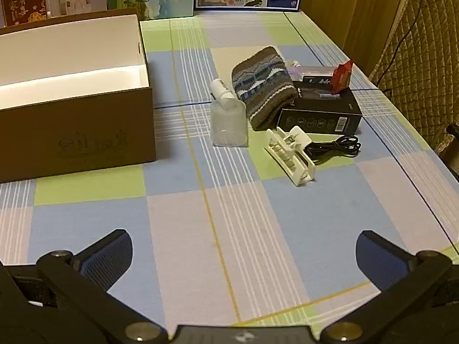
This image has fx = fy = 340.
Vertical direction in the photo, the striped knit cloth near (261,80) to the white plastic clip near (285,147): down.
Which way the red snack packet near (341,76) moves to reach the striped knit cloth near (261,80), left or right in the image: left.
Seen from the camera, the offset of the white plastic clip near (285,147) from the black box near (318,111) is 0.06 metres to the left, 0.05 metres down and 0.07 metres back.
